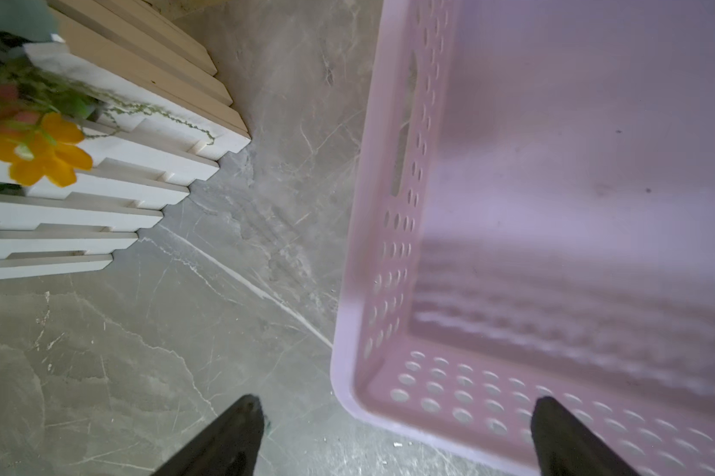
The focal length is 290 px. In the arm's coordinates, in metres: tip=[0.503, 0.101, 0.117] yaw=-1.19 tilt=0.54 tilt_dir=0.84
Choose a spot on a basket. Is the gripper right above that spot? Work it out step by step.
Basket: pixel (570, 260)
Where the gripper would land: (433, 327)
Error right in the image ≈ 0.083 m
Error up in the image ≈ 0.044 m
Image right, in the arm's axes = (cos(yaw), sin(yaw)) = (cos(-1.19), sin(-1.19)) = (0.372, -0.928)
Image up, in the arm's axes = (-sin(yaw), cos(yaw)) = (0.928, 0.372)
Move = error right × image right + error up × image up = 0.083 × (0.372, -0.928) + 0.044 × (0.928, 0.372) = (0.072, -0.061) m
Goal = tip + move = (0.503, 0.101) + (0.072, -0.061) = (0.575, 0.040) m
Distance to move = √(0.072² + (-0.061)²) = 0.094 m
Lined up (within 0.02 m)? 0.094 ≥ 0.02, so no
